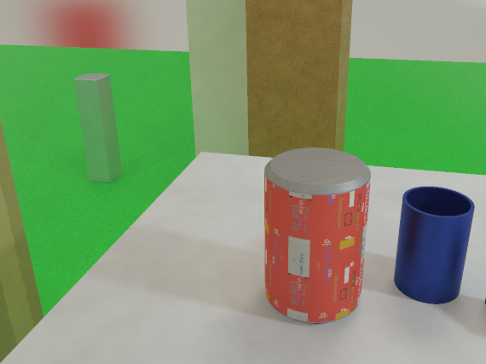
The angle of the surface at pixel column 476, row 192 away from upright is 90°.
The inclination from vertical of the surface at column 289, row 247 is 0°.
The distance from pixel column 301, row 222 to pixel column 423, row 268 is 110 mm.
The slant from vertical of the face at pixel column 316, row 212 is 0°.
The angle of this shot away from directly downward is 65°.
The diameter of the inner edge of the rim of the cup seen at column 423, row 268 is 46 mm.
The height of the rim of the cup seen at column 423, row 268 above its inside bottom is 66 mm.
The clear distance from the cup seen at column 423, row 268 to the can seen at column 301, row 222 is 31 mm.
